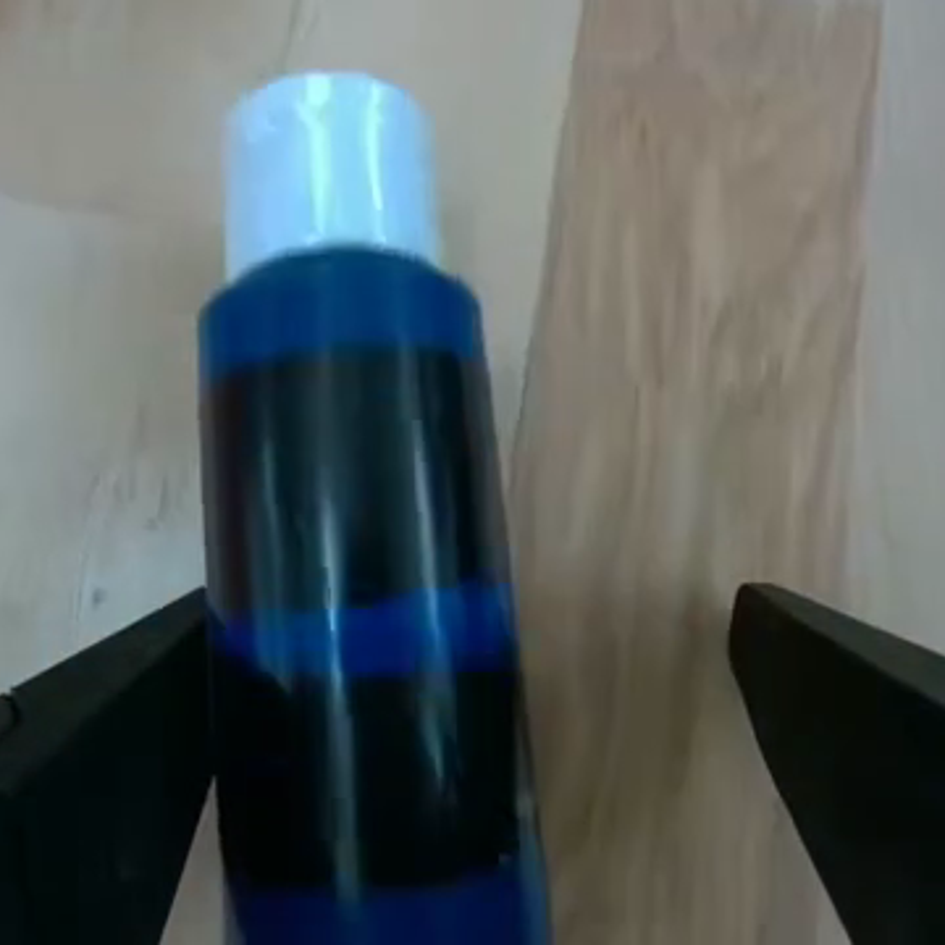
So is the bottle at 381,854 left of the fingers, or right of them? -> left
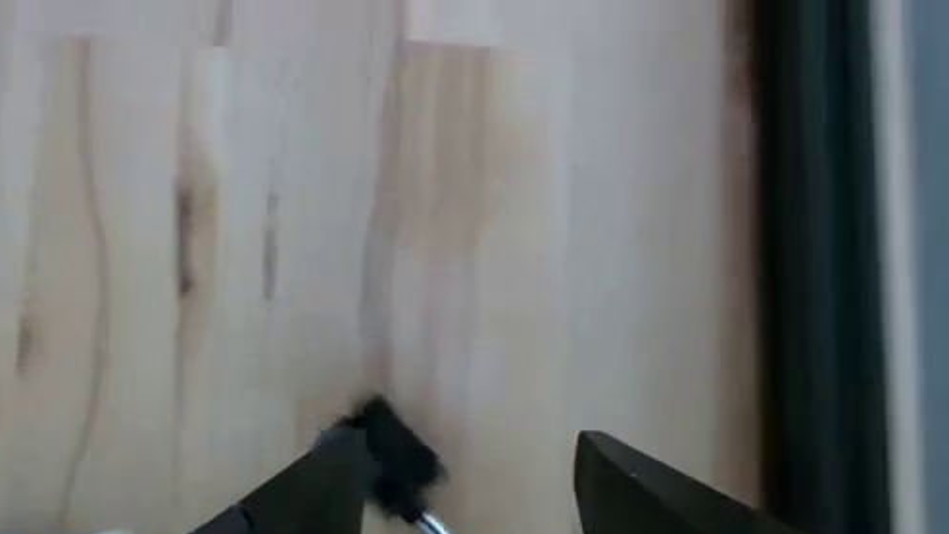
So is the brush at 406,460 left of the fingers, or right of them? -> left
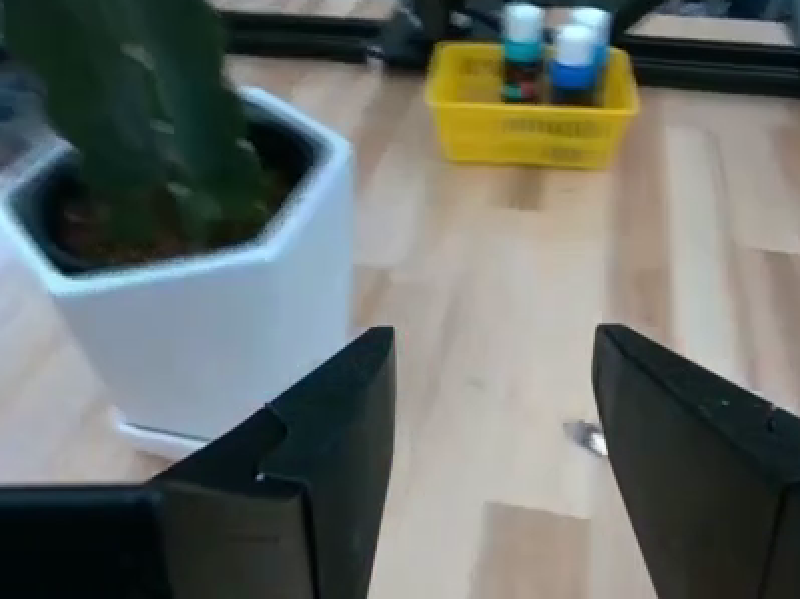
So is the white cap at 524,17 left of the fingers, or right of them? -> right
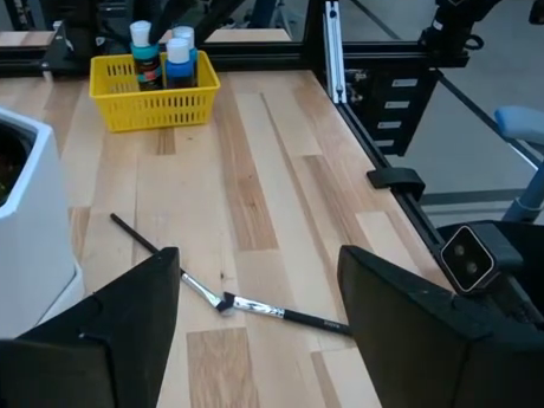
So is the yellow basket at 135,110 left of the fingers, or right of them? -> left
